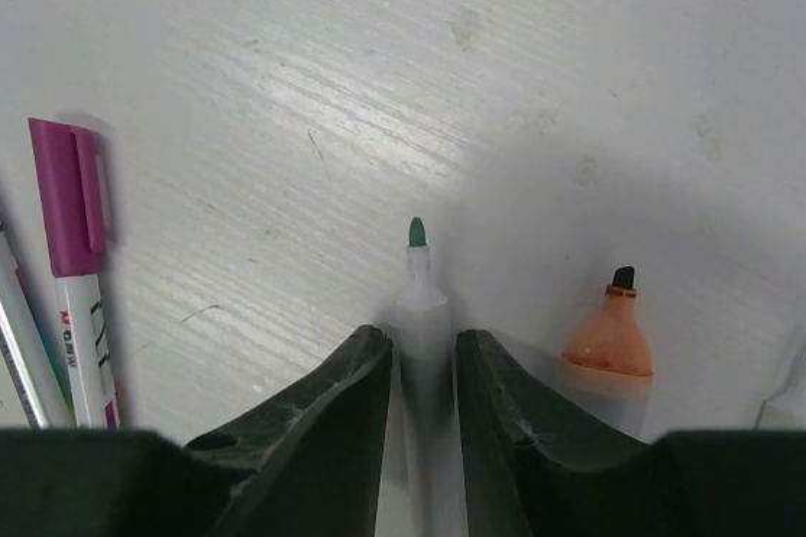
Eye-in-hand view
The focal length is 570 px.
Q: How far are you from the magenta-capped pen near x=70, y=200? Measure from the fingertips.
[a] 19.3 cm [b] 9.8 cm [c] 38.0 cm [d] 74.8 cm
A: b
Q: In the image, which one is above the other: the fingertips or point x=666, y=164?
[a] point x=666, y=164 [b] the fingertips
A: a
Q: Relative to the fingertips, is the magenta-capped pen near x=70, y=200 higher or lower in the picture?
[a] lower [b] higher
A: b
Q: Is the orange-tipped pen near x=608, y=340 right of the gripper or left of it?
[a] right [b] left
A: a
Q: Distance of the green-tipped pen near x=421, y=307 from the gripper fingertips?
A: 1.1 cm
